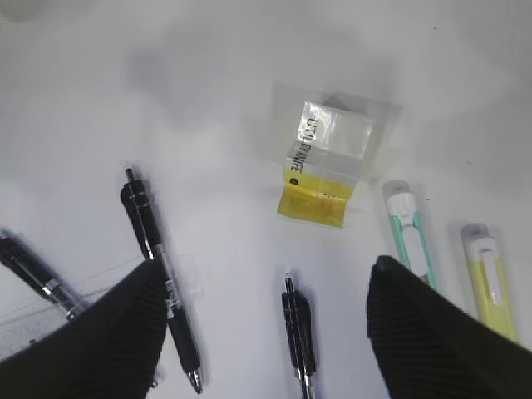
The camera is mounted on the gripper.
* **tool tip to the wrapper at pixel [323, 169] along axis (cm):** 9
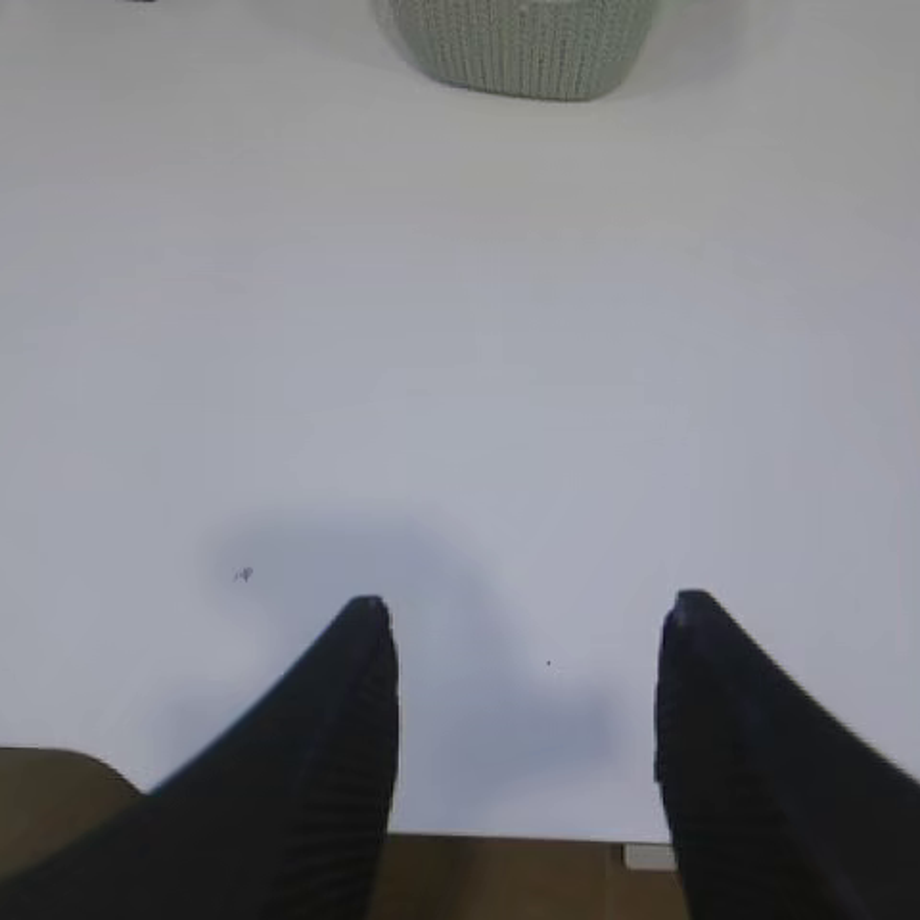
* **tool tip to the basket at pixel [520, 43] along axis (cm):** 41
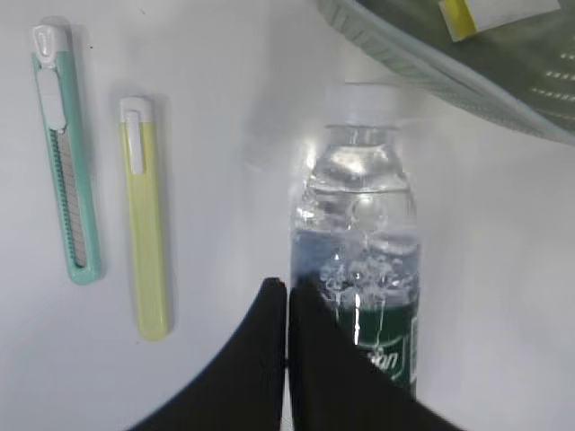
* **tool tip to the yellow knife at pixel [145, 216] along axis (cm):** 10
